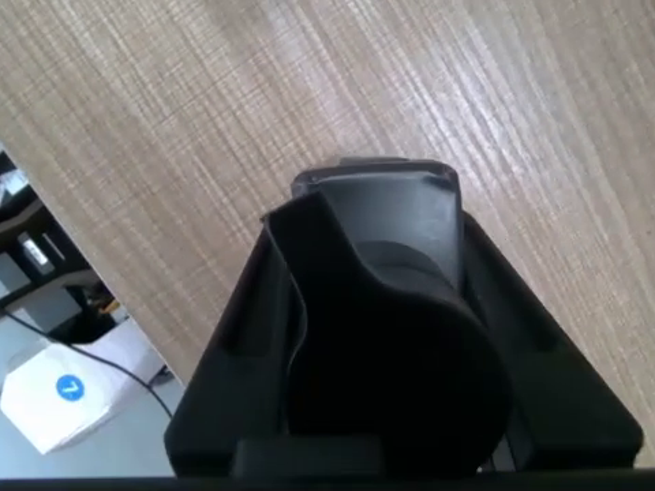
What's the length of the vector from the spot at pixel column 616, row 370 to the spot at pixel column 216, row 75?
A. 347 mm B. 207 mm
B
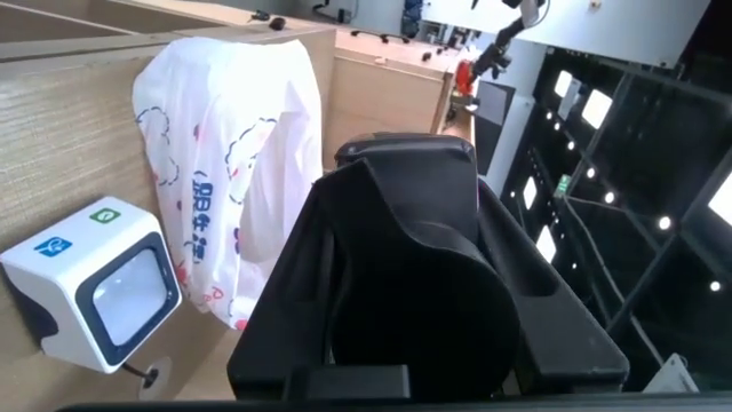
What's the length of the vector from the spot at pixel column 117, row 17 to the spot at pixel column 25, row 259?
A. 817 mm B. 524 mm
A
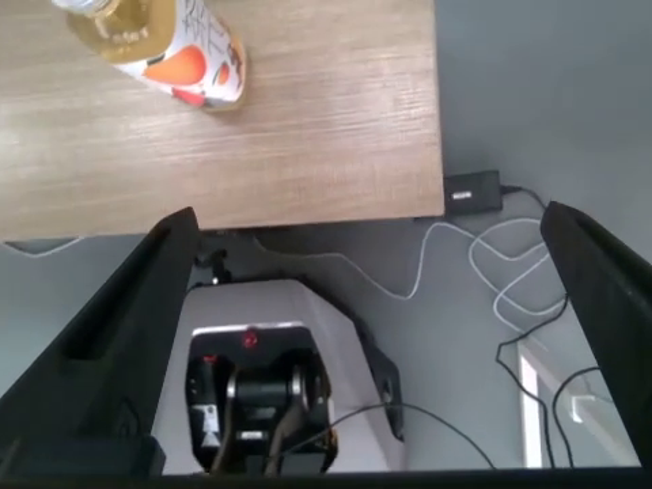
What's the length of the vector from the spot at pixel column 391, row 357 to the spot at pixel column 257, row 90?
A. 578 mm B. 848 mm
B
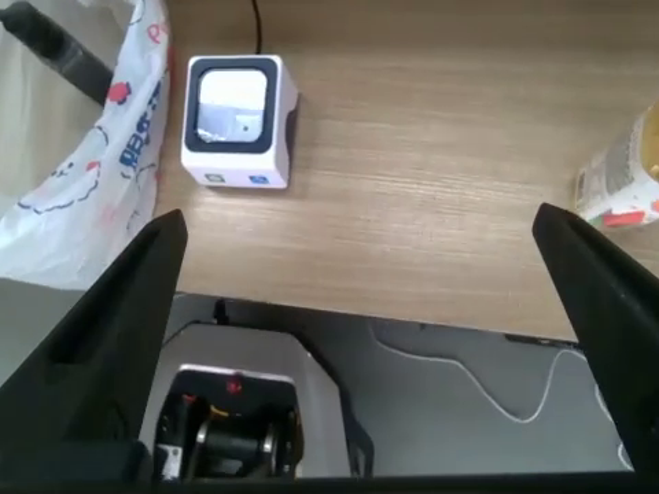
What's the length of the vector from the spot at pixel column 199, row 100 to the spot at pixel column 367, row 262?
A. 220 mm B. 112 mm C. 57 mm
A
